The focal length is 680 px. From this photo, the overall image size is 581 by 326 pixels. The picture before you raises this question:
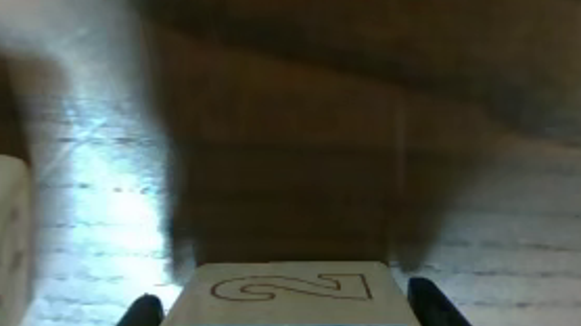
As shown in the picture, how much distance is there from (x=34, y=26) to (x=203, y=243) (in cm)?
4.0

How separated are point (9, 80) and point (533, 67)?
0.233 ft

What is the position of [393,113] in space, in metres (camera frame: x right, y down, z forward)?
(0.014, -0.007, 0.094)

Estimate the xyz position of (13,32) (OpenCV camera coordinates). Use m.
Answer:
(-0.037, -0.017, 0.088)

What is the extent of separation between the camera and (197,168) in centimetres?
9.8

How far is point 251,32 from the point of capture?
0.289 ft

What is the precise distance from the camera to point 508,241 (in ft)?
0.338

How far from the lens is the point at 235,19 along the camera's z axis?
0.087 meters

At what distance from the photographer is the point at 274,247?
0.341ft

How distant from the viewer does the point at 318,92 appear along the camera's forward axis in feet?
0.302

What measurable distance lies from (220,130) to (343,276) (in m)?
0.026

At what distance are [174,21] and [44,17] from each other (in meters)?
0.017

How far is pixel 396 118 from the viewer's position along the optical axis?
9.4 centimetres

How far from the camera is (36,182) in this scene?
9.9 centimetres

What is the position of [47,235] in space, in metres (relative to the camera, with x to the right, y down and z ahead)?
(-0.037, 0.011, 0.103)

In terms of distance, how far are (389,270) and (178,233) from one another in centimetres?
3.2

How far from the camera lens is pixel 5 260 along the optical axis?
9.2 cm
